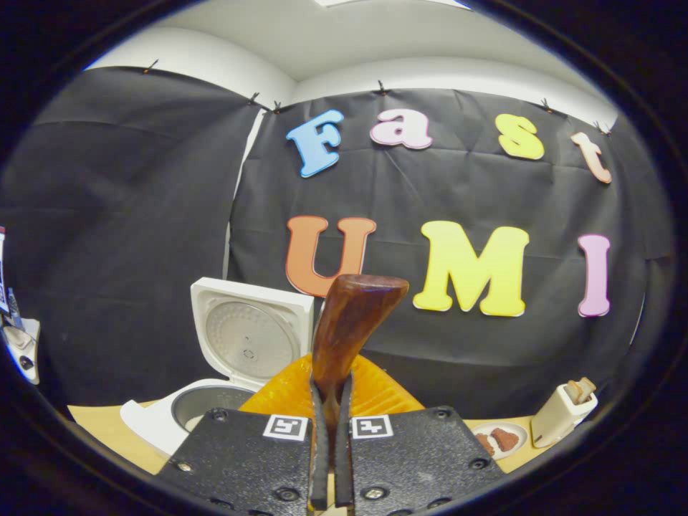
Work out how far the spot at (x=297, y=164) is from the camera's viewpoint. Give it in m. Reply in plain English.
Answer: The estimated depth of the spot at (x=297, y=164) from the camera is 0.827 m.
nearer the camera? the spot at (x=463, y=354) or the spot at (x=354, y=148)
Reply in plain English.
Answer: The nearer to the camera, of the spot at (x=463, y=354) and the spot at (x=354, y=148), is the spot at (x=463, y=354).
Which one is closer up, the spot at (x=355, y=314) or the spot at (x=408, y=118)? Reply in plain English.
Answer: Comparing how far the spot at (x=355, y=314) and the spot at (x=408, y=118) are from the camera, the nearer is the spot at (x=355, y=314).
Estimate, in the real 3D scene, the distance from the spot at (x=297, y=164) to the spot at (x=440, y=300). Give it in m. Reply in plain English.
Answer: The vector from the spot at (x=297, y=164) to the spot at (x=440, y=300) has a length of 0.762 m.
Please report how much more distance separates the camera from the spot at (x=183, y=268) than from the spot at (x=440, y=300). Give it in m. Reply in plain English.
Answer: The difference in camera distance, the spot at (x=183, y=268) minus the spot at (x=440, y=300), is 0.110 m.
